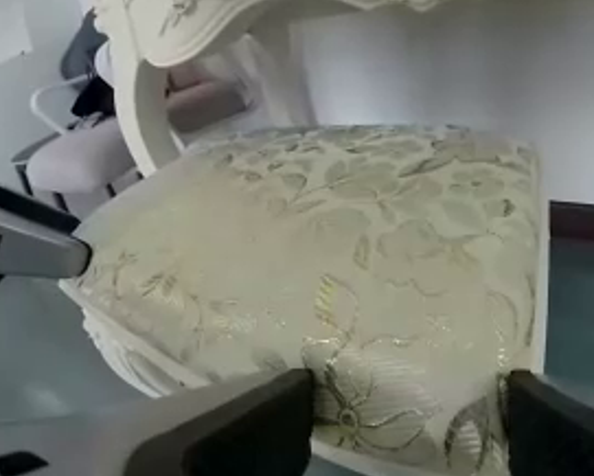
1. So which is further, the spot at pixel (264, 224) or the spot at pixel (410, 257)?
The spot at pixel (264, 224)
2. So which is further, the spot at pixel (178, 123) or the spot at pixel (364, 292)?
The spot at pixel (178, 123)
3. So which is further, the spot at pixel (290, 433) or the spot at pixel (555, 71)?
The spot at pixel (555, 71)
4. Estimate depth: the spot at pixel (349, 301). No need to be exact. Don't use digits.
Four inches
5. Using depth, how far is the spot at pixel (364, 292) from the spot at pixel (555, 71)? No need to be exact. Don't use digits.
Twenty-six inches
6. What's the as-the-crow-flies distance from the spot at pixel (349, 301) to the spot at pixel (410, 257)? No need to be exact. Don't use digits.
One inch
